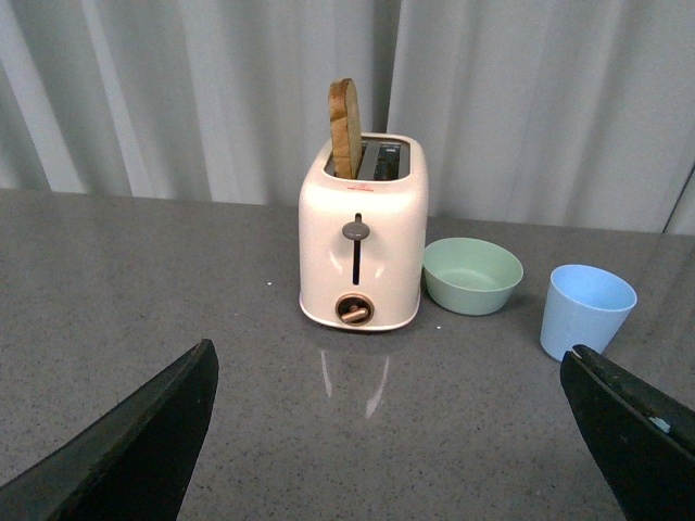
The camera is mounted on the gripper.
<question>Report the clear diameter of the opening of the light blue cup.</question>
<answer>2.9 in</answer>
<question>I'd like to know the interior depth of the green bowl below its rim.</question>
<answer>1.6 in</answer>
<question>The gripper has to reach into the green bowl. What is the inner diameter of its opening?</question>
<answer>4.6 in</answer>
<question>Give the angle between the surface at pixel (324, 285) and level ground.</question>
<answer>89°</answer>
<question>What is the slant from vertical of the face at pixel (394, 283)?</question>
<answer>1°</answer>
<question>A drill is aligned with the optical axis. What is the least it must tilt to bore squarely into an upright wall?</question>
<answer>30°</answer>
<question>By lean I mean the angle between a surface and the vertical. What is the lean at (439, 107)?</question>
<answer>3°</answer>
